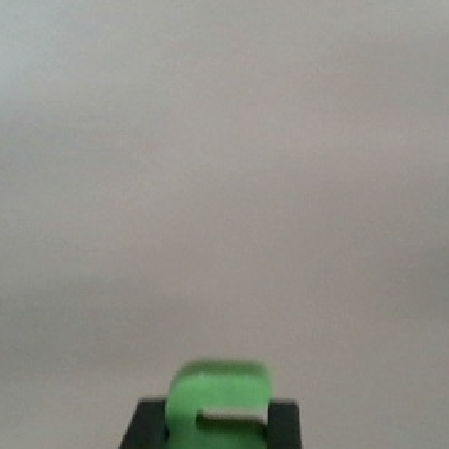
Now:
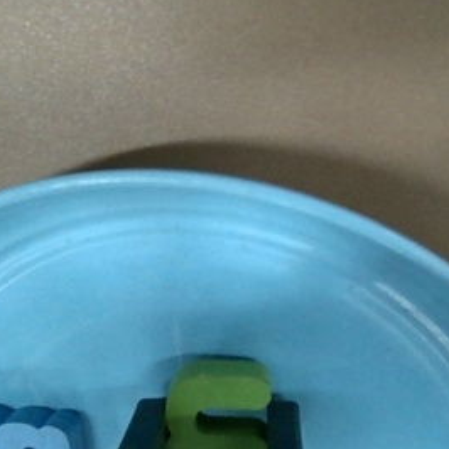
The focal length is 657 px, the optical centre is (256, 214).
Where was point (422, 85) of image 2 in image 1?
out of view
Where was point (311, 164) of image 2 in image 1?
out of view
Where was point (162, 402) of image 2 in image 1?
on the gripper
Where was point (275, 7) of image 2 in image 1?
out of view
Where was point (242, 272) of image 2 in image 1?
out of view
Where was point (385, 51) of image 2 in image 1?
out of view
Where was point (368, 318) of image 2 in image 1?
out of view
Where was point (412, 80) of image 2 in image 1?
out of view
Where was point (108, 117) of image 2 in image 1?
out of view
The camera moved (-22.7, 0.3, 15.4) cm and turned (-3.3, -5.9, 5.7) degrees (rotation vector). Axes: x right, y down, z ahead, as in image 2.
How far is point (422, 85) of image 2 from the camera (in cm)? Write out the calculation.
Same point in image 1: out of view, so can't triangulate
Depth: about 13.8 cm
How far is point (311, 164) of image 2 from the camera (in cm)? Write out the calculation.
Same point in image 1: out of view, so can't triangulate
Depth: about 14.6 cm
